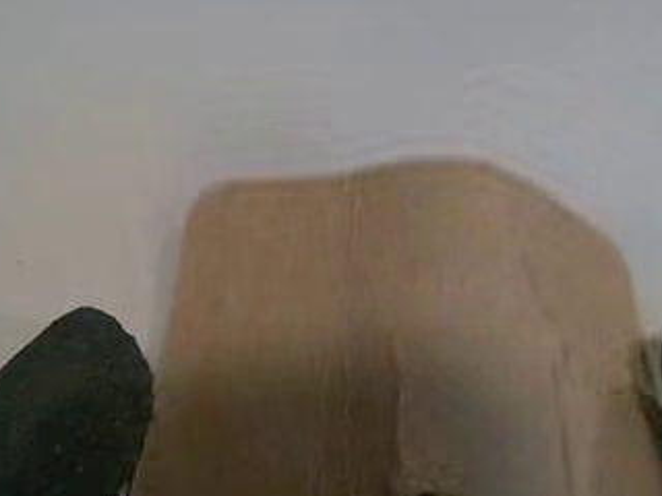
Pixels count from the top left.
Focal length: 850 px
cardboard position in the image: (404,484)
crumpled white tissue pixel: no crumpled white tissue in view
